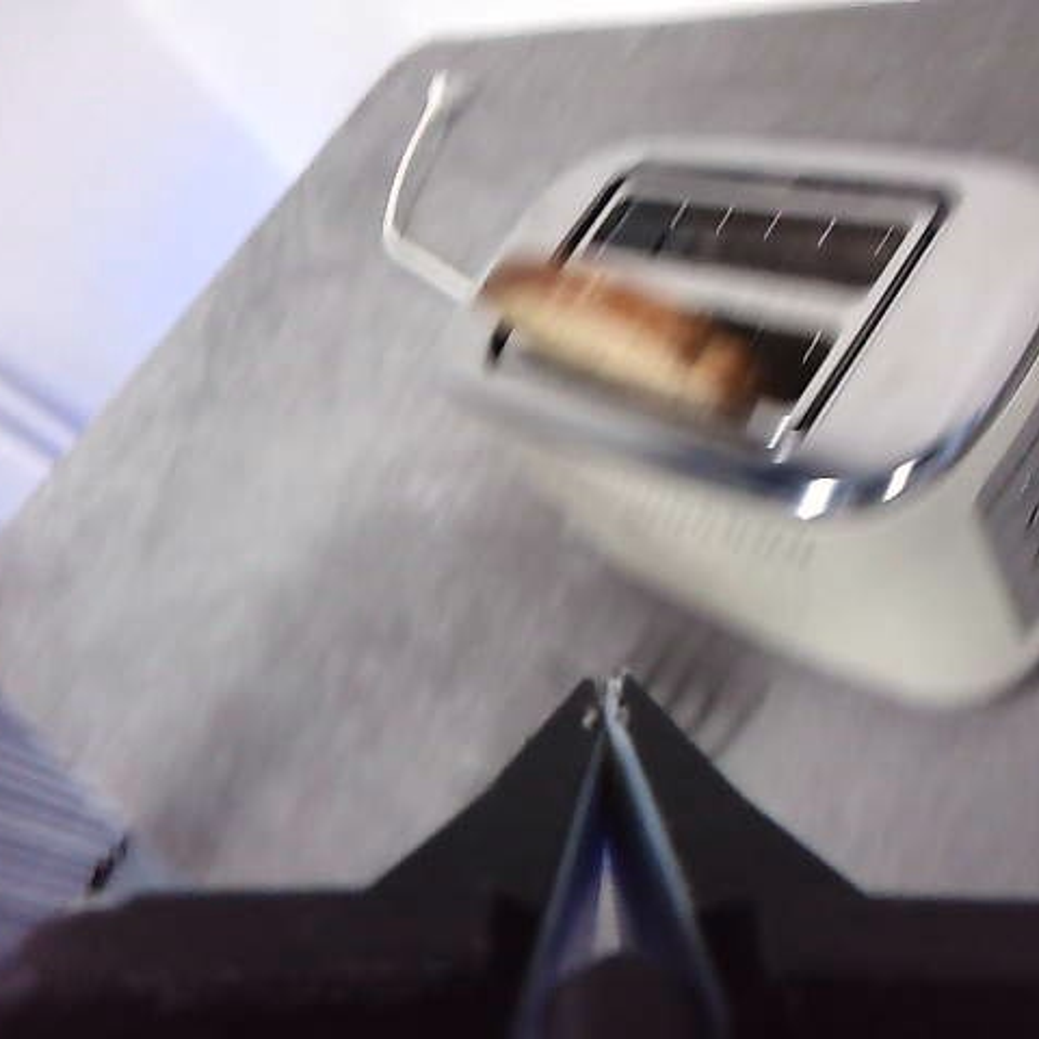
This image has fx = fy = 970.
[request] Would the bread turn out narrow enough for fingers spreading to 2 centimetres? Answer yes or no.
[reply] no
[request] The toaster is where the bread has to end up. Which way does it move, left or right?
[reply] right
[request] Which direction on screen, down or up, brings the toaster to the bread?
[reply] up
